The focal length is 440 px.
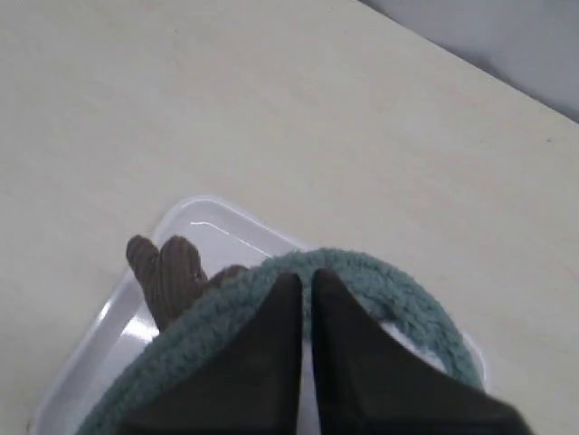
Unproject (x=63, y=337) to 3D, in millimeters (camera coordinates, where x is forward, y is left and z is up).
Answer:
(288, 144, -88)

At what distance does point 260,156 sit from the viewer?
375 millimetres

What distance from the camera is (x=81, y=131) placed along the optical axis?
35.0 centimetres

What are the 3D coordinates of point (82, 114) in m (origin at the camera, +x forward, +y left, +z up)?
(0.356, 0.163, 0.067)

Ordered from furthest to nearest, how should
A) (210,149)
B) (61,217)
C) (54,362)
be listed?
(210,149), (61,217), (54,362)

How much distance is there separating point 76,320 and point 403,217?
259 millimetres

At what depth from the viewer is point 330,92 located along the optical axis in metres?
0.42

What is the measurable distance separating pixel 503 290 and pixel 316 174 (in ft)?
0.59

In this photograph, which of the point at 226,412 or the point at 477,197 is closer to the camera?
the point at 226,412

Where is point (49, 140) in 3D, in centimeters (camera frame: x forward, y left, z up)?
(34.2, 18.2, 4.5)

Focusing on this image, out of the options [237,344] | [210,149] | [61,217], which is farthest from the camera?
[210,149]

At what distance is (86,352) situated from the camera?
28.7 centimetres

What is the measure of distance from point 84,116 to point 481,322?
353 millimetres

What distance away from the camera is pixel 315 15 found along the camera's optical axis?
0.46 metres

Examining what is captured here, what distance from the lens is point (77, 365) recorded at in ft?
0.93

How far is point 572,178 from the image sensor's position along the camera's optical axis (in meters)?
0.44

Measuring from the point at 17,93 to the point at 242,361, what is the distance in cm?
36.2

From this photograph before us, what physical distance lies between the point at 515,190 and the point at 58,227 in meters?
0.39

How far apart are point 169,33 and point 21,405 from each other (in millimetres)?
313

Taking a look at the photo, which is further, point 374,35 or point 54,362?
point 374,35

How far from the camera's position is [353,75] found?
437 millimetres

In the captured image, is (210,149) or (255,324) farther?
(210,149)

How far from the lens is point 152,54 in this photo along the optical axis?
39.5 cm
